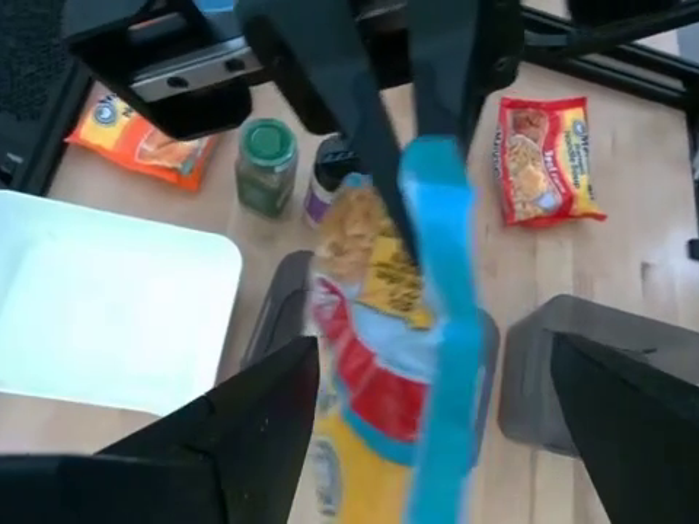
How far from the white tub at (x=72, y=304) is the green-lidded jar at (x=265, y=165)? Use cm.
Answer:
Approximately 20.2 cm
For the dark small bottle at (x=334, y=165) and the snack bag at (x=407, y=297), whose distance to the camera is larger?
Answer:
The dark small bottle
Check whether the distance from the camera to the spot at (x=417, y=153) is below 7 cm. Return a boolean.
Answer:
False
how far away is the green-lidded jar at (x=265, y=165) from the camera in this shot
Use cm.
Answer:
Approximately 37.4 cm
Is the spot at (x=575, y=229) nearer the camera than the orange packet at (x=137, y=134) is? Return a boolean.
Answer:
False
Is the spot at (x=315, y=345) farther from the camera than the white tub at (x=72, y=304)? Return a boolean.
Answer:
False
